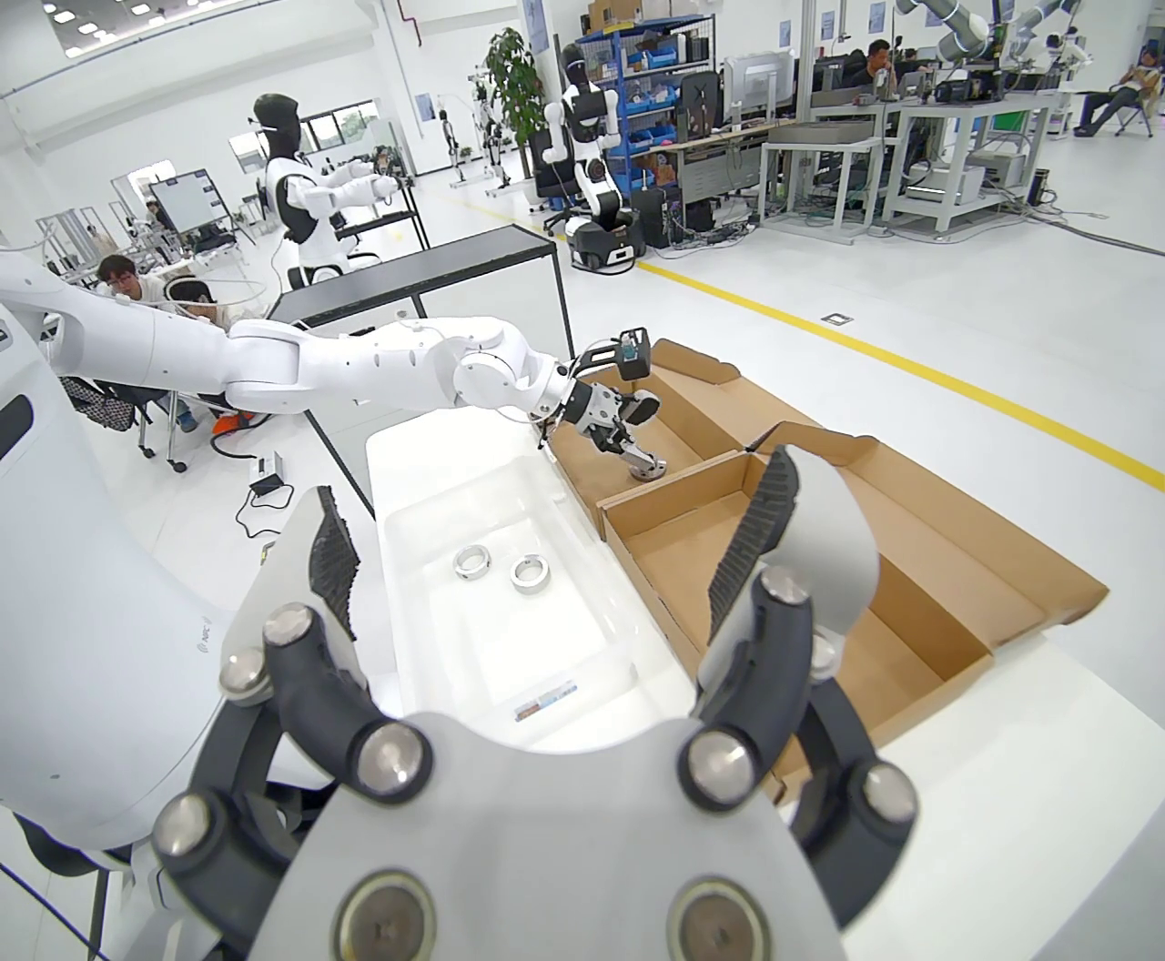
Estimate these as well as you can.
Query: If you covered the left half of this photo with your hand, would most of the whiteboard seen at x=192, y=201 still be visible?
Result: no
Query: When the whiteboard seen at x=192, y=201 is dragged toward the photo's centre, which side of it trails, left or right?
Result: left
